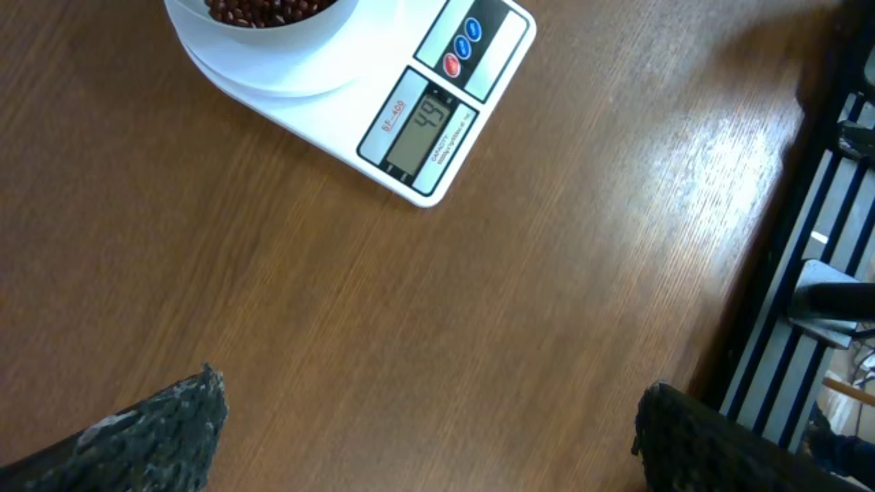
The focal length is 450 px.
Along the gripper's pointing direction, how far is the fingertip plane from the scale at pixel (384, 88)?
About 22.7 cm.
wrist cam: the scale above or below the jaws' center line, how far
3.9 cm up.
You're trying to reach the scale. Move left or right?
Left.
